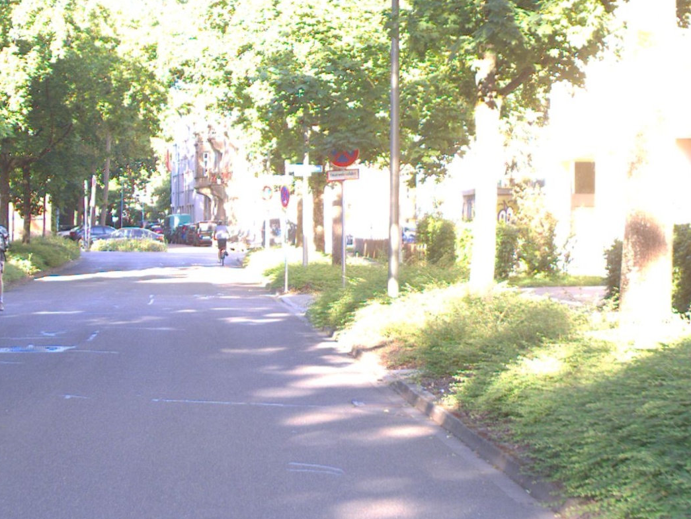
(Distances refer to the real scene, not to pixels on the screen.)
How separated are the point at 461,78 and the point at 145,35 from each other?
4124cm

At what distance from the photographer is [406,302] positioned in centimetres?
3059

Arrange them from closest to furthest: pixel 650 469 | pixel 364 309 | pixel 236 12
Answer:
pixel 650 469
pixel 364 309
pixel 236 12

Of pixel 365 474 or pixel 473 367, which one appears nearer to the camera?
pixel 365 474

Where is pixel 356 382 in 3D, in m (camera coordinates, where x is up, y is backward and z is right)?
(-1.22, -22.68, 0.10)

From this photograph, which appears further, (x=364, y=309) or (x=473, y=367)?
(x=364, y=309)

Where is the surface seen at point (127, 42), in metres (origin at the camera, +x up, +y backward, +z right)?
(7.04, -73.98, -7.11)

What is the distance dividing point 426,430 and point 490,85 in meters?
17.6

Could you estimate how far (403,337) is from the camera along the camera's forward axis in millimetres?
28002

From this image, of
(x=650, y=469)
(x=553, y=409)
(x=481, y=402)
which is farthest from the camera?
(x=481, y=402)

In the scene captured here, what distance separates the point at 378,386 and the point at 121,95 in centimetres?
5272

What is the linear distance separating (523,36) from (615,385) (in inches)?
582

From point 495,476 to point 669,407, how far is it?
8.19 feet

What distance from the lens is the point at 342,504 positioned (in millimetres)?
12630

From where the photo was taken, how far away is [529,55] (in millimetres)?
34143

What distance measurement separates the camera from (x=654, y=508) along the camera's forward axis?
1103 cm

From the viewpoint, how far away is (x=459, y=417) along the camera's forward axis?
1884 centimetres

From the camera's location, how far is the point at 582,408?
14.1 m

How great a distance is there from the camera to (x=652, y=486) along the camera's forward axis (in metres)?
11.4

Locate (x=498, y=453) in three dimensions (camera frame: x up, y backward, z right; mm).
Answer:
(-1346, -15831, 1063)

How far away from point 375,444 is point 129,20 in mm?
59370

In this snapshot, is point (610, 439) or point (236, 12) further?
point (236, 12)

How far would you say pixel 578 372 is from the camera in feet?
55.8
